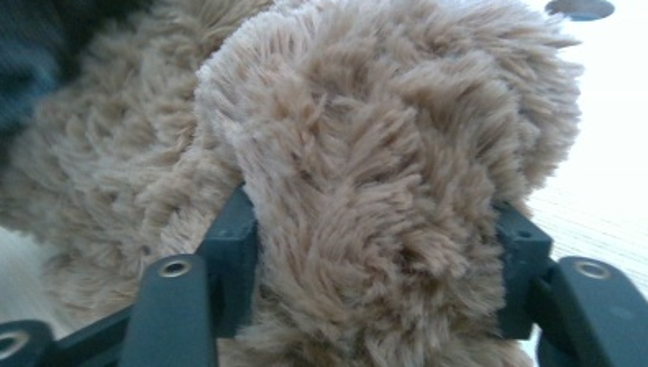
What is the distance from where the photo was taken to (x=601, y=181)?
172 mm

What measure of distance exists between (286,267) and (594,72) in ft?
0.842

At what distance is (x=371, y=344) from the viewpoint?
0.246ft

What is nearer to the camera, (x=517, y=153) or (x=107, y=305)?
(x=517, y=153)

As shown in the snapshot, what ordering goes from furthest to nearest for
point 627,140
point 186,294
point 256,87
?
point 627,140 → point 256,87 → point 186,294

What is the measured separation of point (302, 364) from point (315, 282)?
0.067ft

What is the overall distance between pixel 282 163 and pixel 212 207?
0.099ft

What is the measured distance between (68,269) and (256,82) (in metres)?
0.119

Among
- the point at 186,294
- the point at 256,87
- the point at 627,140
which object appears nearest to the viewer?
the point at 186,294

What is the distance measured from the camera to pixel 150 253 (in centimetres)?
12.0

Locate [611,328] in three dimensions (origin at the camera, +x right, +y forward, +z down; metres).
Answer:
(0.043, 0.053, 0.022)

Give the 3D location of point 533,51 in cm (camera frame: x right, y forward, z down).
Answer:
(4.7, 7.9, -3.0)

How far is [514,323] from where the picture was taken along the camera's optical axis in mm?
75

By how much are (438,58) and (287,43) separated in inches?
1.36

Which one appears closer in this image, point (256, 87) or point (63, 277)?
point (256, 87)

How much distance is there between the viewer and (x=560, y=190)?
0.566 feet

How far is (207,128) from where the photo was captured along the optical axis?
0.096m

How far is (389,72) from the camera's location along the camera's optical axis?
7.8 cm

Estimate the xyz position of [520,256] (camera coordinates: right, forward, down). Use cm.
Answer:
(3.9, 7.0, 1.5)

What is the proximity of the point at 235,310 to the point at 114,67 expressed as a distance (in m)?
0.107

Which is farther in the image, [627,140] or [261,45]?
[627,140]

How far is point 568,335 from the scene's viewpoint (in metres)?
0.059

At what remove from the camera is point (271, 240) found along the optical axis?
77mm
